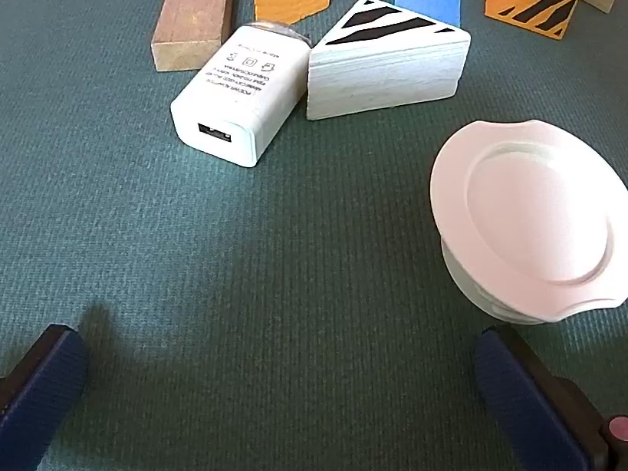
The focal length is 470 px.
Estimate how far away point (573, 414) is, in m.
0.067
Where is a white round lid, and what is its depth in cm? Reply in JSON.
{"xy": [537, 225], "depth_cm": 11.0}
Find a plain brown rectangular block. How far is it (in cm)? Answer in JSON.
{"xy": [193, 19], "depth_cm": 17.5}
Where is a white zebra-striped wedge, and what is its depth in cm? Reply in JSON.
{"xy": [387, 71], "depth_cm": 14.9}
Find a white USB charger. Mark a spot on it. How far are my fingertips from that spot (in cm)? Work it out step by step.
Where the fingertips would meet: at (280, 314), depth ≈ 13.1 cm
White USB charger: at (239, 94), depth ≈ 13.9 cm
Ahead = object depth - fingertip depth = 13.9 - 13.1 = 0.8 cm
Right of the fingertips ≈ -1.2 cm
Down from the fingertips ≈ -6.4 cm
Total distance = √(ahead² + right² + down²) = √(0.8² + (-1.2)² + (-6.4)²) = 6.6 cm
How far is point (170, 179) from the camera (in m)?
0.144
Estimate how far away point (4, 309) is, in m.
0.117
